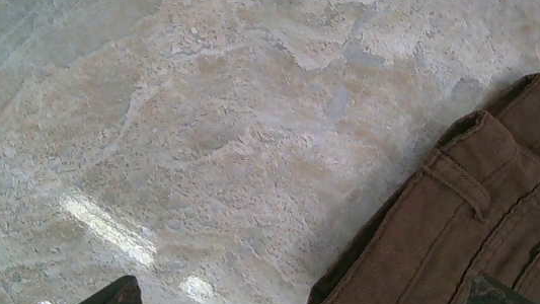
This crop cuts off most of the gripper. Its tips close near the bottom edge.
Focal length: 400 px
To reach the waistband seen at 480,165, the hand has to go right.
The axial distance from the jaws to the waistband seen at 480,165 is 5 in.
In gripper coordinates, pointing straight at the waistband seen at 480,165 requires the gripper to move down.
